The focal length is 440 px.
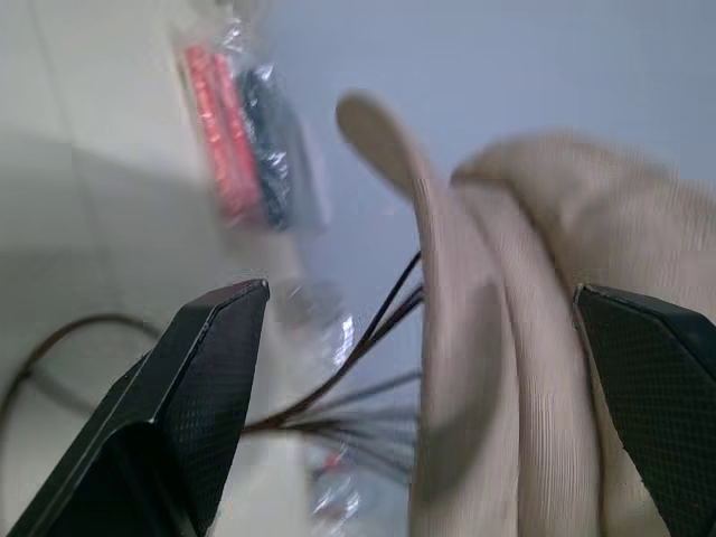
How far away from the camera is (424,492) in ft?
0.313

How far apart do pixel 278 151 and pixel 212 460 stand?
48.8 centimetres

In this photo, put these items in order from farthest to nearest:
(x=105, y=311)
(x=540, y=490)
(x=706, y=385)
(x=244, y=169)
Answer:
(x=244, y=169) > (x=105, y=311) > (x=540, y=490) > (x=706, y=385)

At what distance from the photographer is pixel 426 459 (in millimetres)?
95

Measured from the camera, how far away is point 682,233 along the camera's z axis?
0.125 meters

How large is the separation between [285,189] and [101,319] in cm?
29.4

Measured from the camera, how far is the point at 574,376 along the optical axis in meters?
0.110

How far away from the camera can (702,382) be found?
0.064 metres

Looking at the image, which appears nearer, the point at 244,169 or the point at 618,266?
the point at 618,266

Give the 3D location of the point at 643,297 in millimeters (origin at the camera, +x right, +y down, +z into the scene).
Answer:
(56, 6, 84)

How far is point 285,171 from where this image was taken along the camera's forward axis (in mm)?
540

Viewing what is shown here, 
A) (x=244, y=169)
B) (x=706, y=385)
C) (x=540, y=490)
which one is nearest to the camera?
(x=706, y=385)

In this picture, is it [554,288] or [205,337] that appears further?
[554,288]

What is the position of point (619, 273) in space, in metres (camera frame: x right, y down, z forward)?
(0.073, 0.001, 0.120)

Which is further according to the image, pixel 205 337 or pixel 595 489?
pixel 595 489

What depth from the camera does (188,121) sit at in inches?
17.50

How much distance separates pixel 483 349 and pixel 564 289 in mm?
37

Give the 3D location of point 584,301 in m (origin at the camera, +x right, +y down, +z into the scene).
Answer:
(0.052, 0.007, 0.098)

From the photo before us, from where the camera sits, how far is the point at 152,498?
6.1 centimetres

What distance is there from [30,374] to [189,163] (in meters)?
0.255

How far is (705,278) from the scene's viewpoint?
0.393 ft

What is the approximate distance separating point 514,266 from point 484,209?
27mm
